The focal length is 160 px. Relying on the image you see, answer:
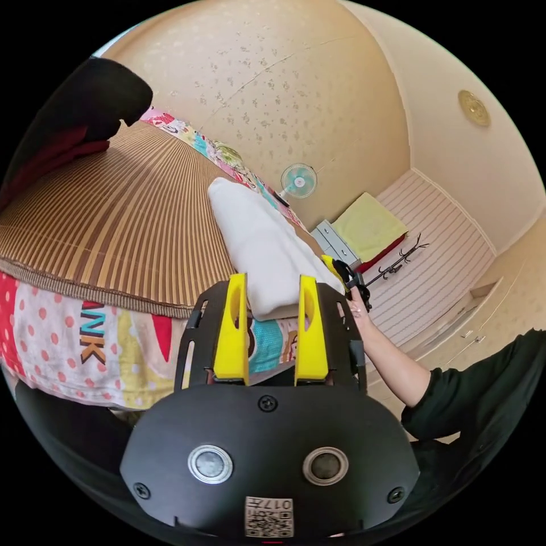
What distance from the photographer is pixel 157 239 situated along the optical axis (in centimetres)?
20.8

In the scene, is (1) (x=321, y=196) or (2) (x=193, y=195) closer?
(2) (x=193, y=195)

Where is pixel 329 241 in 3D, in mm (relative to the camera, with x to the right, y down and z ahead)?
(981, -655, 2769)

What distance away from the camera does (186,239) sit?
26.3 centimetres

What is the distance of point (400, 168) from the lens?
2350 millimetres

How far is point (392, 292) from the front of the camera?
2.49 meters

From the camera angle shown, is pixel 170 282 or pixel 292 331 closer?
pixel 170 282

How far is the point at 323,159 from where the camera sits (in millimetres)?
1859

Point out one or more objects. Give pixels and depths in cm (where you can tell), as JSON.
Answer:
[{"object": "fan", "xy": [298, 181], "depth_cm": 169.4}, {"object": "bamboo mat", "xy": [131, 227]}]

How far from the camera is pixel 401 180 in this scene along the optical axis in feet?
8.28

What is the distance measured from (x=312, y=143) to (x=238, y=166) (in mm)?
1189

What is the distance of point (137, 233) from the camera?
17.9cm

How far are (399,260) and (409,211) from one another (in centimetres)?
122.9

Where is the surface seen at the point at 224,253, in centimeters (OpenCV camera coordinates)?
(-10.8, -5.2, 33.3)

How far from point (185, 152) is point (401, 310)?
137.57 inches

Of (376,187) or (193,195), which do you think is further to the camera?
(376,187)

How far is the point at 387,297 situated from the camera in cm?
253.6

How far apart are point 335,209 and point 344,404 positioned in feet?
10.69
